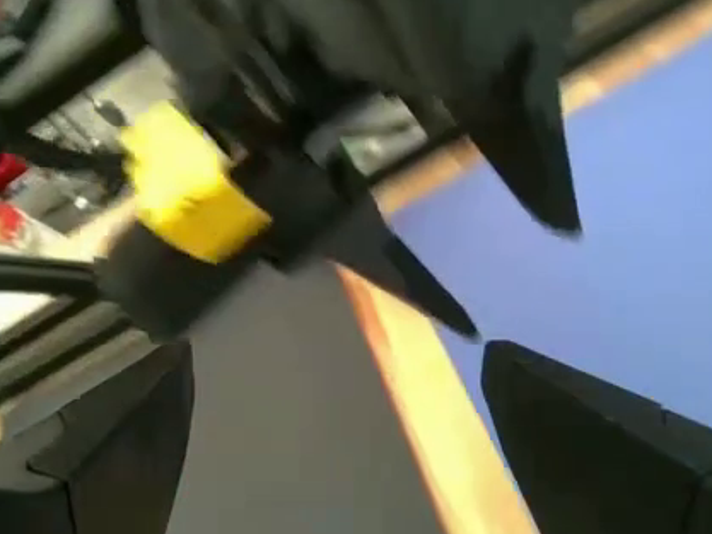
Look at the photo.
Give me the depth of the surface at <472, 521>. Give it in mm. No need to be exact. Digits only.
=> 237
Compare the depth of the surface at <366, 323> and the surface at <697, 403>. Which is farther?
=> surface at <366, 323>
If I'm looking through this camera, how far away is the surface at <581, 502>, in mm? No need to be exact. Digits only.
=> 81
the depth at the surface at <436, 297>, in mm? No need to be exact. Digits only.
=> 172
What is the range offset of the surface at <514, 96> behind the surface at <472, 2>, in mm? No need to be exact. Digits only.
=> 73
